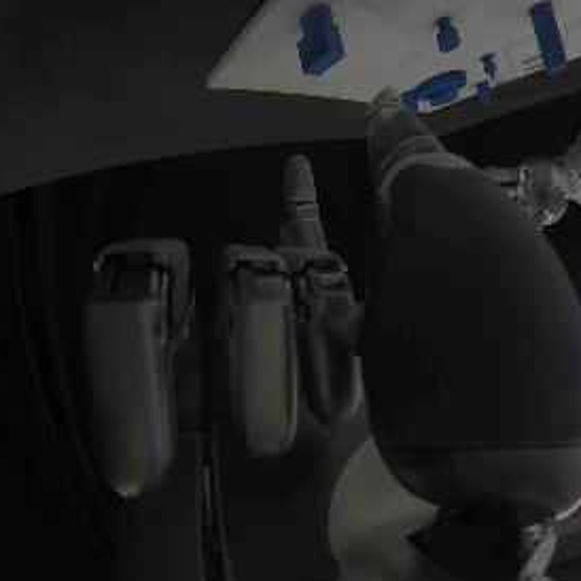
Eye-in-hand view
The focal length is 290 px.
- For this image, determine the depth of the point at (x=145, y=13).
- 4.0 inches
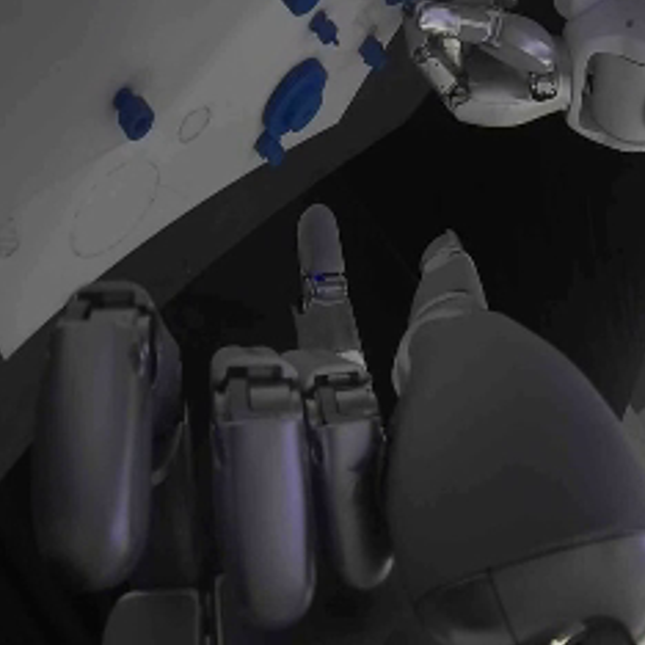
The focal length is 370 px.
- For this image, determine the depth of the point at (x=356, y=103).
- 17.3 inches
